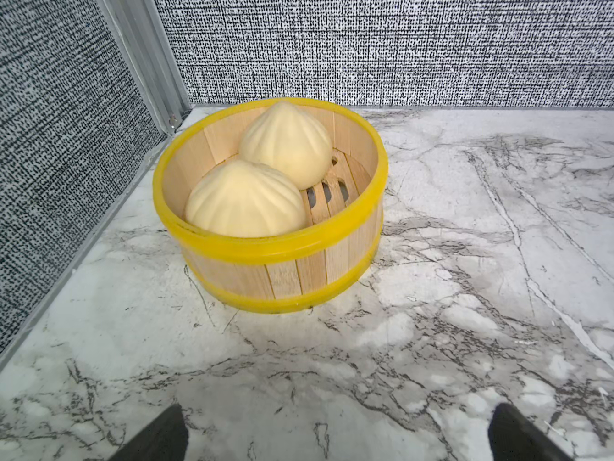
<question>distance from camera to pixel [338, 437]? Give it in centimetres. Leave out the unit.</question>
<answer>15.9</answer>
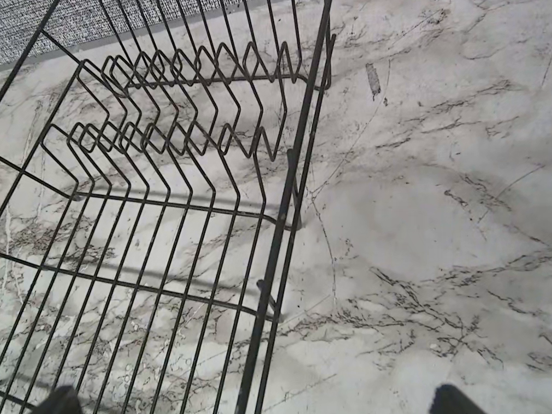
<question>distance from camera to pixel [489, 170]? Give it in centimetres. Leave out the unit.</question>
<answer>30.6</answer>
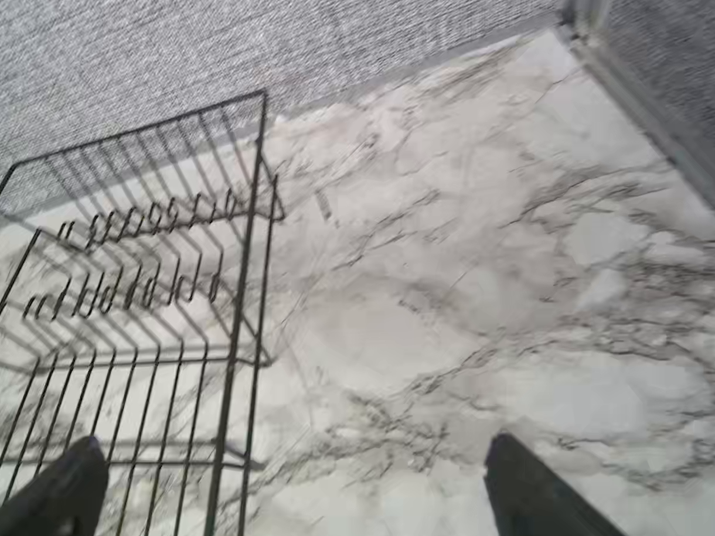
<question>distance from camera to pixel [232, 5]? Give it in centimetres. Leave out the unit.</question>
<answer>42.1</answer>
